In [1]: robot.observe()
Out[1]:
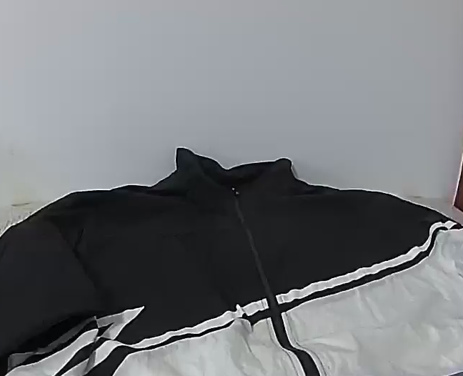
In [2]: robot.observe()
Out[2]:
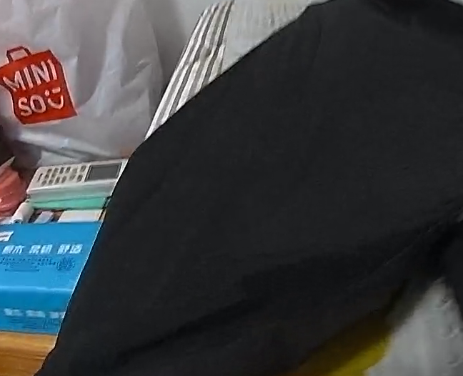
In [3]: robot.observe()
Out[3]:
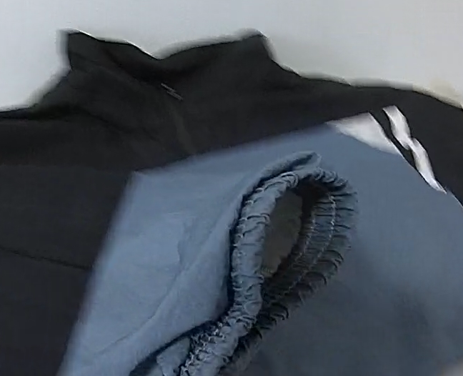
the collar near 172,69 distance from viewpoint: 416 mm.
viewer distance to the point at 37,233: 258 mm.
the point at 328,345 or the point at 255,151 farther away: The point at 255,151.
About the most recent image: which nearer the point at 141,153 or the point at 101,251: The point at 101,251.
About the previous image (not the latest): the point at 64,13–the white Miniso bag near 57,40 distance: 32 mm.
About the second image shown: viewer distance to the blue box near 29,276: 317 mm.
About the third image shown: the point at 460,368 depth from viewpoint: 207 mm.
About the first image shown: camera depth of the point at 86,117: 676 mm.
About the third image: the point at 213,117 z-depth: 379 mm.
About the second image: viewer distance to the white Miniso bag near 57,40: 427 mm.
